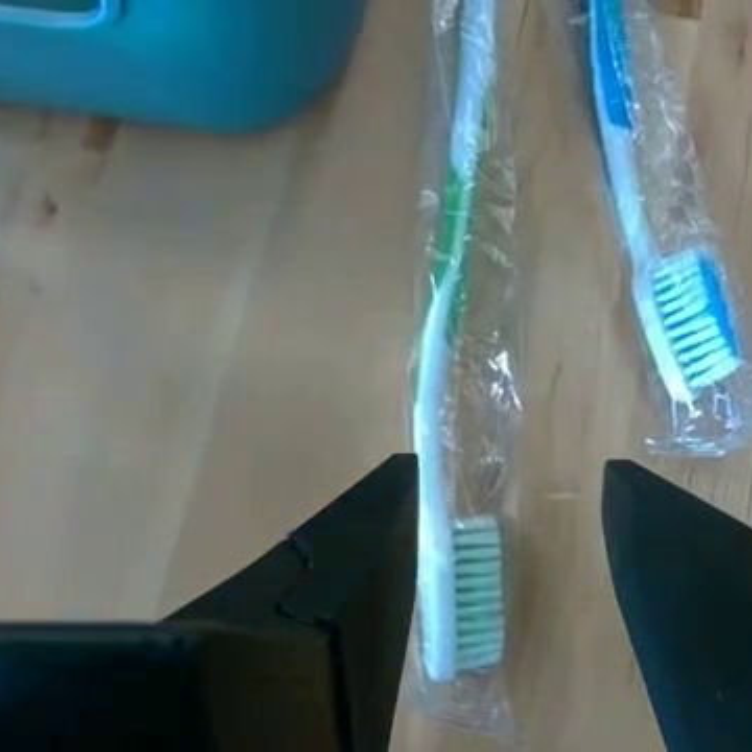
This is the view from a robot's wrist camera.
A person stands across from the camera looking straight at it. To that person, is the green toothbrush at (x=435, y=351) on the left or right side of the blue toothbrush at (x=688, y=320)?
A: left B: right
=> B
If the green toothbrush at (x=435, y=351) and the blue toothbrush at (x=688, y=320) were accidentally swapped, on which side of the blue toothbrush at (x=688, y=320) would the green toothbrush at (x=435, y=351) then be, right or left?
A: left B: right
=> B
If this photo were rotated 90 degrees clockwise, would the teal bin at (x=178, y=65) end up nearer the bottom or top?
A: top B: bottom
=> A
